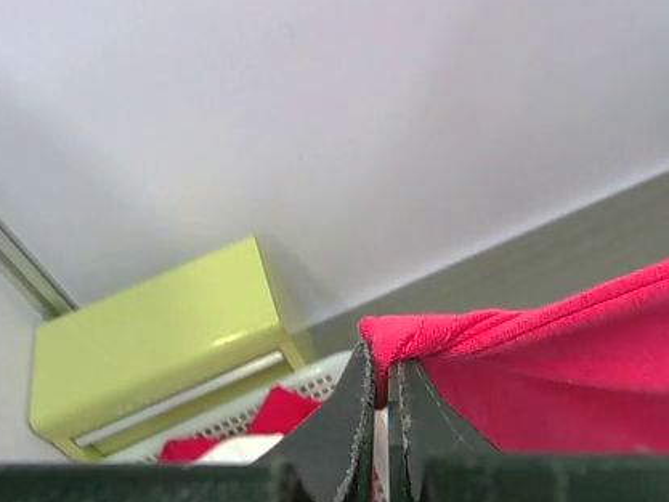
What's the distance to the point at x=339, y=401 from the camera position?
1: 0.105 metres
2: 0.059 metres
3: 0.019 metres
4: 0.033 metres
1
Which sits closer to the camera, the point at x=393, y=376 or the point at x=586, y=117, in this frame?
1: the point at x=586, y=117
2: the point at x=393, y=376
2
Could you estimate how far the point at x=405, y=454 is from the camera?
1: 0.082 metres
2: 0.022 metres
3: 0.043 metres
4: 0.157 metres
1
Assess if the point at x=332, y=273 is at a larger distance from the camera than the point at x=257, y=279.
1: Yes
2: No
1
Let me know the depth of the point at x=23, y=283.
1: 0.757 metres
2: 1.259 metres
1
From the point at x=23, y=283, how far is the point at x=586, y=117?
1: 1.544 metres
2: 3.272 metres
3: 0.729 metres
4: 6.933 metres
3
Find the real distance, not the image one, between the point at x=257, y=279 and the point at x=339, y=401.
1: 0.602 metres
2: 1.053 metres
1
